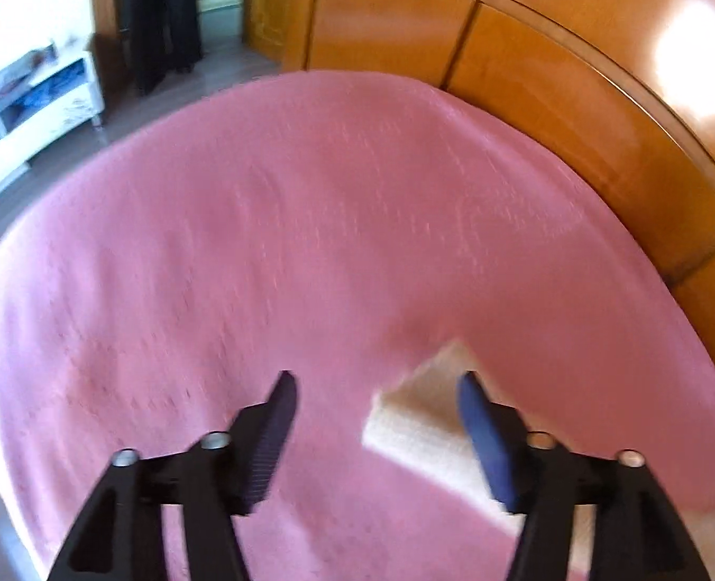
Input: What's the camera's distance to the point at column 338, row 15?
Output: 474 millimeters
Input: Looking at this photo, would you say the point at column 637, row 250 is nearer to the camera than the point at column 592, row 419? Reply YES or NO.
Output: NO
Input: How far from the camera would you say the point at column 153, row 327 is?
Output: 173 millimeters
